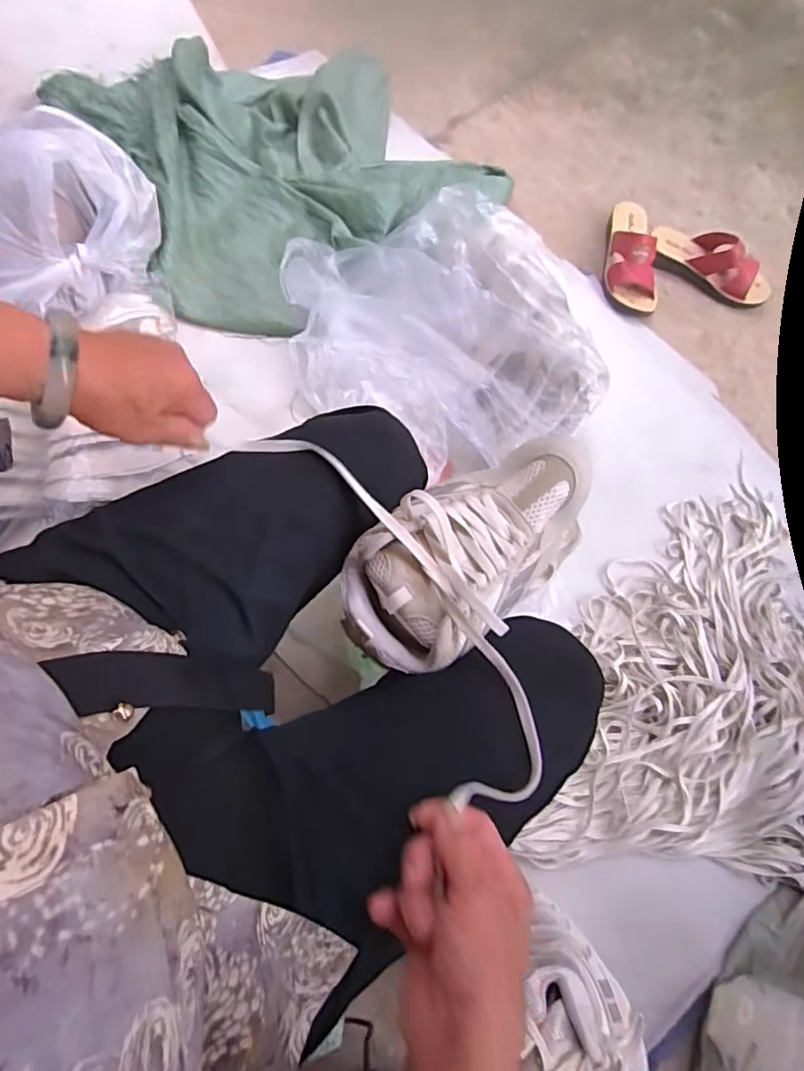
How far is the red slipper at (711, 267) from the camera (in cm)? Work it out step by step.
Edge pixels: (656, 227), (765, 302)
Actual size across the line of sight ≈ 23.7 cm
Size in pixels = √((765 - 656)² + (302 - 227)²) = 132 px
Focal length ≈ 560 px
Depth = focal length · actual size / size in pixels = 560 · 23.7 / 132 = 100.5 cm
